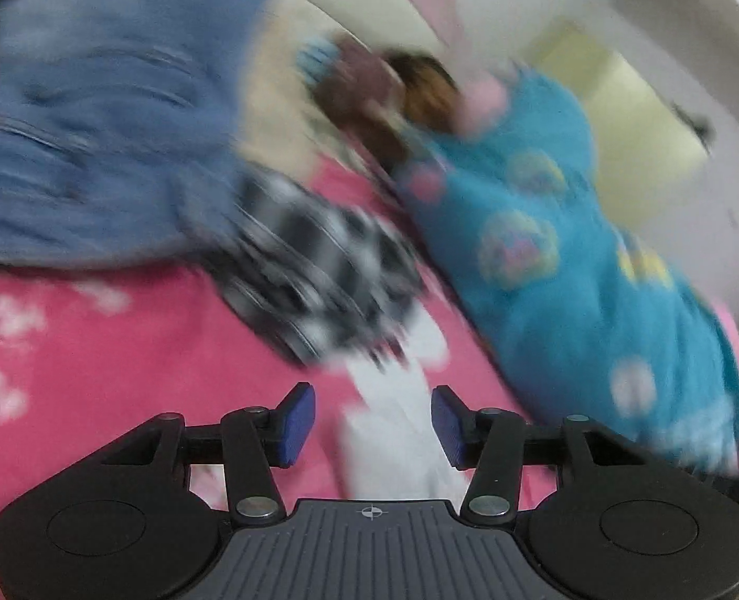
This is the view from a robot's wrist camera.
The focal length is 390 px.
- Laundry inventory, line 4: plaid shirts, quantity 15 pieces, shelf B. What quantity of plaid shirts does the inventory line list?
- The inventory line lists 15 pieces.
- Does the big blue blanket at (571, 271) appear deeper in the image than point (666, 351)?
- Yes
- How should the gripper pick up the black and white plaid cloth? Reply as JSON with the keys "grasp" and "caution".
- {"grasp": "pinch a raised fold of the cloth and lift slowly", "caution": "avoid catching the fabric underneath"}
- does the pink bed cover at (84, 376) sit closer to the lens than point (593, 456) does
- No
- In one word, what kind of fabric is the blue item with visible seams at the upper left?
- Denim
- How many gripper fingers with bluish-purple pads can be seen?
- Two fingers
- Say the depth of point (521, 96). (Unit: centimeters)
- Close to 61.3 centimetres.
